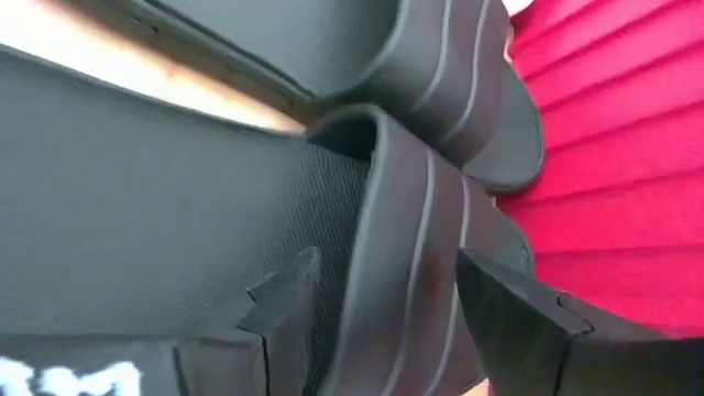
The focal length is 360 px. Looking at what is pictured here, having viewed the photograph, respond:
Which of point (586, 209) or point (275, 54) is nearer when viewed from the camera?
point (275, 54)

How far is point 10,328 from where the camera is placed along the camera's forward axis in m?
0.089

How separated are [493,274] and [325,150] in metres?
0.080

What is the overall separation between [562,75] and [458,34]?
123 millimetres

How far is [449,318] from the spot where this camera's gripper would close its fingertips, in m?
0.035

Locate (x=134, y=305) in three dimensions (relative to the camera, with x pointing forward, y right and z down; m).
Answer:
(0.103, -0.064, 0.031)

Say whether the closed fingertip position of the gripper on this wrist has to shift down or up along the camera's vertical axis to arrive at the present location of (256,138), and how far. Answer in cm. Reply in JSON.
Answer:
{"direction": "up", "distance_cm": 4.1}

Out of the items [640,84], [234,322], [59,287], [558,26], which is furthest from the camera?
[558,26]

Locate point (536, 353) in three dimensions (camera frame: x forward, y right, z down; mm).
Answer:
(66, 34, 29)

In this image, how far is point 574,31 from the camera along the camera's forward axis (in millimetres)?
228

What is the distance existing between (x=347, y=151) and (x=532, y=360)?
0.094 metres

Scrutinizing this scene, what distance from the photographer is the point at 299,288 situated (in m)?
0.077

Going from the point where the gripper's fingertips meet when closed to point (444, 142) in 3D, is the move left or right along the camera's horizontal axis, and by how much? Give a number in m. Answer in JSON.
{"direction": "right", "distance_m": 0.029}

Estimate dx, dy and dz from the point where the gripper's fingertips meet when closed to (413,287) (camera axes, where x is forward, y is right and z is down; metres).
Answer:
(0.002, 0.008, 0.009)

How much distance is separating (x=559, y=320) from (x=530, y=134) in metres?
0.177

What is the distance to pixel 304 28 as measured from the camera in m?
0.140

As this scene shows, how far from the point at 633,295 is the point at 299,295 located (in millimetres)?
158

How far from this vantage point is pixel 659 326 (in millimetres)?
144

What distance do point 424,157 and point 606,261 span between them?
0.390 feet

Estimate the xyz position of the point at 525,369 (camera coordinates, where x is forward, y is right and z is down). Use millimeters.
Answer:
(70, 34, 34)

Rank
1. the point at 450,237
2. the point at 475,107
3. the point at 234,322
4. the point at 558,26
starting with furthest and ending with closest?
the point at 558,26 → the point at 475,107 → the point at 450,237 → the point at 234,322

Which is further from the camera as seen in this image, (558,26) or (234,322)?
(558,26)

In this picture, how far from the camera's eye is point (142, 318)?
10.3 cm

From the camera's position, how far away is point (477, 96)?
0.154 m

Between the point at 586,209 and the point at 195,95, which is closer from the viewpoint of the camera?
the point at 195,95

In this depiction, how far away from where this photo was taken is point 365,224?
10.0cm

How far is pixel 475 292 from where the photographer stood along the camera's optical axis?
3.57 inches
